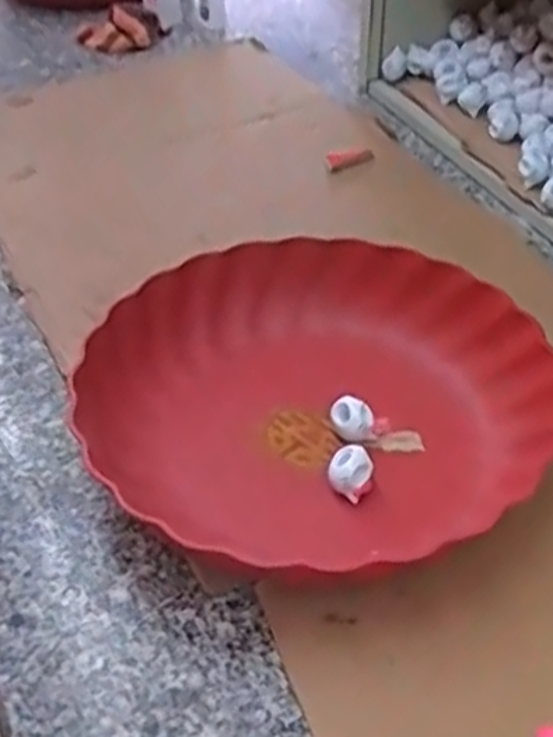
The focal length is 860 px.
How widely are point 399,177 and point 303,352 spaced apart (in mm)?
234

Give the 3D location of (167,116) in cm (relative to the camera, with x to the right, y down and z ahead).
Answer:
(-9.8, -22.2, 79.1)

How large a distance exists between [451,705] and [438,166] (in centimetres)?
48.1

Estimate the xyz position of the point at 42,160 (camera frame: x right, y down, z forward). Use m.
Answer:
(-0.198, -0.174, 0.742)

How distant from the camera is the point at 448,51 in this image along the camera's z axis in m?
0.80

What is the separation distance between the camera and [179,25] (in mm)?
960

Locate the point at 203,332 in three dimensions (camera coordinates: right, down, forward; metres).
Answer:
(-0.044, -0.021, 0.521)

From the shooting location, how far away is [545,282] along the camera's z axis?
23.35 inches

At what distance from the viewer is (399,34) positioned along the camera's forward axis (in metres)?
0.80

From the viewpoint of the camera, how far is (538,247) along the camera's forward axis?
0.62 meters

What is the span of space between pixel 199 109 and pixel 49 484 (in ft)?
1.47

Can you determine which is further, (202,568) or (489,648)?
(202,568)

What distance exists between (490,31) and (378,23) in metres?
0.10

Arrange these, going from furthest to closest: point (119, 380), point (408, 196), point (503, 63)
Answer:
point (503, 63) → point (408, 196) → point (119, 380)

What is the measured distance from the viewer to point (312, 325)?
540 mm

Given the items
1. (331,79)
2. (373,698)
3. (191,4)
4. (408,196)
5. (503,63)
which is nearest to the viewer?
(373,698)

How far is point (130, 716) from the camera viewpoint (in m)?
0.35

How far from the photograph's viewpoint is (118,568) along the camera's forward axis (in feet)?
1.36

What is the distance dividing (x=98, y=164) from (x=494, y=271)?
1.128 feet

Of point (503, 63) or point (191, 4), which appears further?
point (191, 4)

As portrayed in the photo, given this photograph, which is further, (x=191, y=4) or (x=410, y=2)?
(x=191, y=4)

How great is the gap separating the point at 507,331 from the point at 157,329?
19.9cm

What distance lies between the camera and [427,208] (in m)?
0.67
